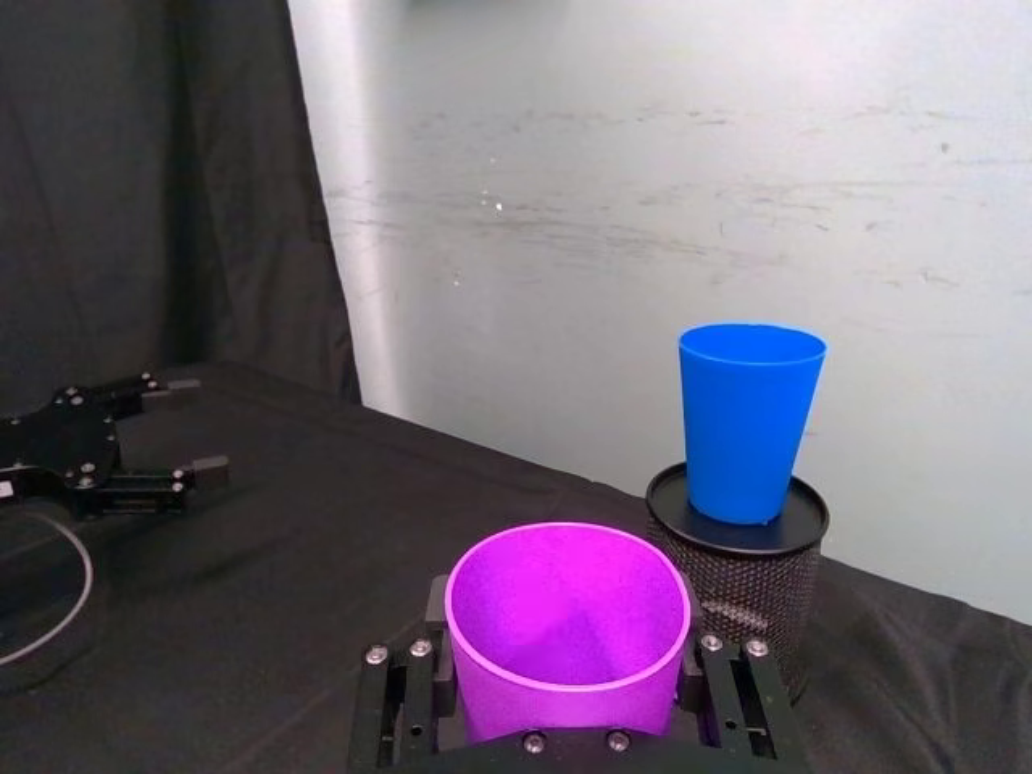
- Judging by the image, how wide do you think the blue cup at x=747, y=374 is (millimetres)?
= 51
